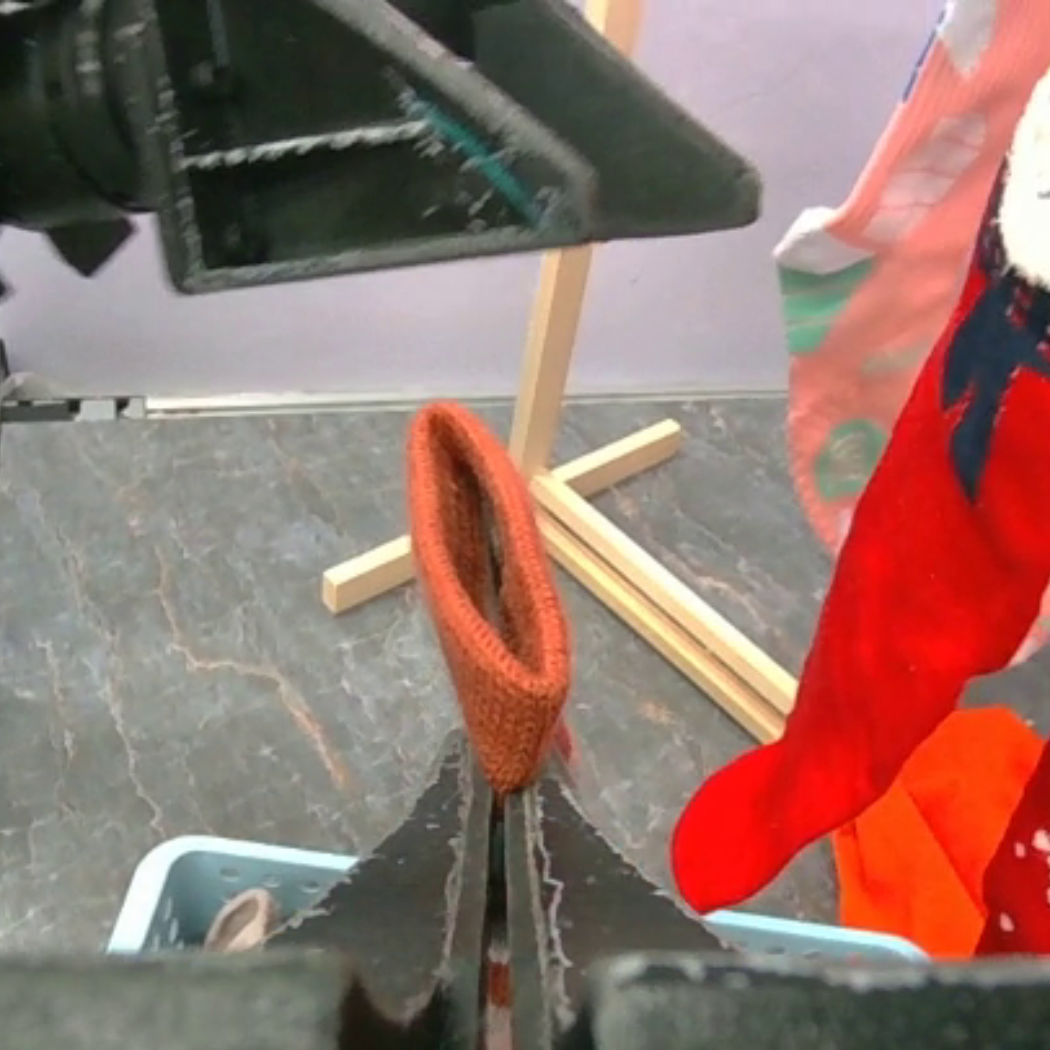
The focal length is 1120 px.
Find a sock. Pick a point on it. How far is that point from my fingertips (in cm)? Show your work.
Where the fingertips would meet: at (502, 751), depth ≈ 15.0 cm
Sock: at (484, 583), depth ≈ 13.0 cm
Forward = object depth - fingertip depth = 13.0 - 15.0 = -2.0 cm
Right of the fingertips ≈ -0.2 cm
Down from the fingertips ≈ -2.2 cm
Distance = sqrt(forward^2 + right^2 + down^2) = sqrt((-2.0)^2 + (-0.2)^2 + (-2.2)^2) = 3.0 cm
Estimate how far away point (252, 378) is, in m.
0.782
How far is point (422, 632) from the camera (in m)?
0.606
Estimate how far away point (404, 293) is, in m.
0.768
